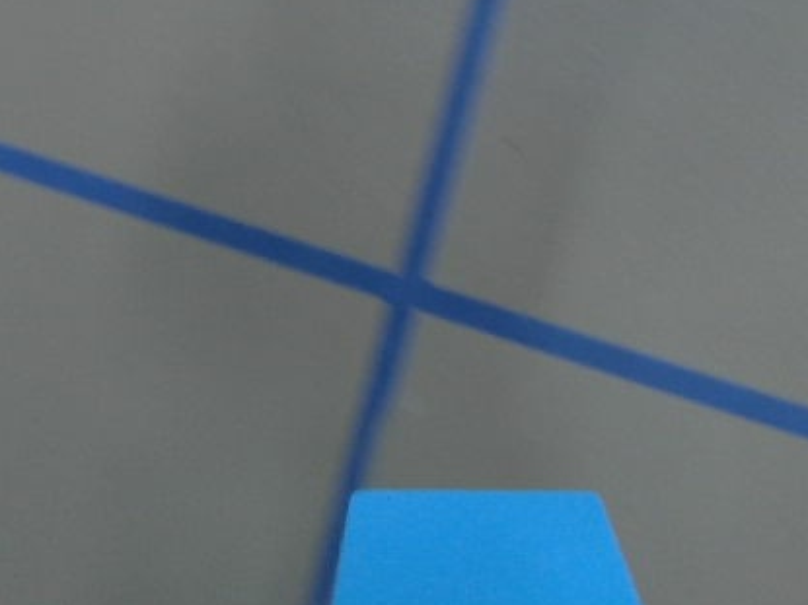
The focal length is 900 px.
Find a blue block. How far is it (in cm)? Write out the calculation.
Location: (439, 567)
Endpoints: (339, 568), (625, 568)
Apparent span = 625 - 339 = 286 px
Physical span ≈ 4.6 cm
Distance from the camera = focal length * physical span / apparent span = 900 * 4.6 / 286 = 14.5 cm
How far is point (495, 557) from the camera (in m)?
0.147
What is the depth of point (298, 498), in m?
0.310
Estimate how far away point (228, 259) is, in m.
0.308
